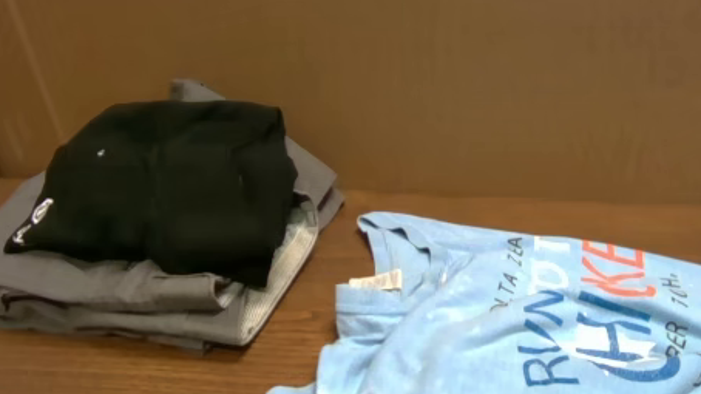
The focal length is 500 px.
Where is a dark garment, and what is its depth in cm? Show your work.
Position in the image: (169, 178)
Edge pixels: (48, 167), (290, 199)
Apparent size = sqrt((290 - 48)^2 + (199 - 167)^2) = 244 px
Real size ≈ 20.2 cm
Depth = focal length * real size / apparent size = 500 * 20.2 / 244 = 41.4 cm
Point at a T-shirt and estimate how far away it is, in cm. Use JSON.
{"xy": [519, 337], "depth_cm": 35.2}
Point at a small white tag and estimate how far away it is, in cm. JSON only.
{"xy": [389, 278], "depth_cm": 43.2}
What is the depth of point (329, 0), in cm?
50.7
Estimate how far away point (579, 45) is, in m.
0.52
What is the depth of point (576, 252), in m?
0.47
